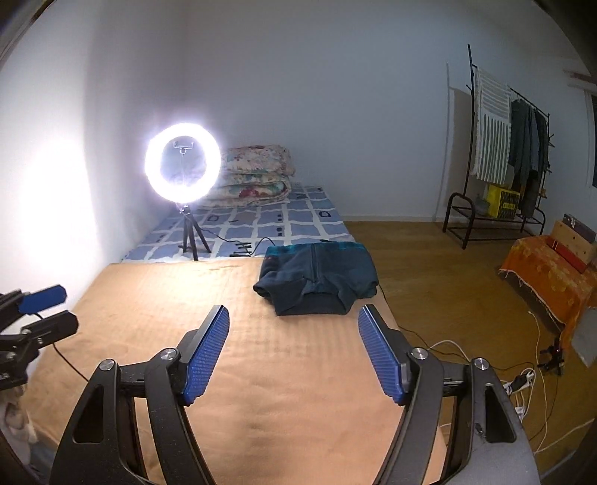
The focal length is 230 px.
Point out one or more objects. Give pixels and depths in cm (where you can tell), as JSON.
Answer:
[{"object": "black clothes rack", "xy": [471, 124]}, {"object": "ring light", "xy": [183, 162]}, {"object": "dark blue sweatshirt", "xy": [317, 278], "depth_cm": 55.7}, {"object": "orange cloth", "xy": [541, 276]}]

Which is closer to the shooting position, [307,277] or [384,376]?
[384,376]

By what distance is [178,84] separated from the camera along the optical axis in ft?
3.723

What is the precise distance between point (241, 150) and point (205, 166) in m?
0.606

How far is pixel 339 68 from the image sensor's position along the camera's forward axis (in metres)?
1.273

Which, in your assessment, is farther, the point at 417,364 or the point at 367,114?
the point at 367,114

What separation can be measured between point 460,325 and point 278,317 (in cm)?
86.3

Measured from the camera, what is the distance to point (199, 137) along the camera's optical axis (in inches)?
24.38

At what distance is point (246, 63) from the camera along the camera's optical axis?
4.057 feet

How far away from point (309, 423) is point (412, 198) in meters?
1.968

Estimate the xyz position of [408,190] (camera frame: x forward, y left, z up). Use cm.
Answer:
(176.3, -101.0, 49.7)

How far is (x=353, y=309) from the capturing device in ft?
1.767

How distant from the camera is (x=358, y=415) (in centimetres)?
29.9

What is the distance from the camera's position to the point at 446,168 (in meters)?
1.646

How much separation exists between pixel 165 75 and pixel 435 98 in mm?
2043

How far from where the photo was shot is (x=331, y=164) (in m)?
1.656

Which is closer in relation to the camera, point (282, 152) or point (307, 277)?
point (307, 277)

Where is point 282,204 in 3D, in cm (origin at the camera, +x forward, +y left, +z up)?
(130.4, 6.0, 25.0)
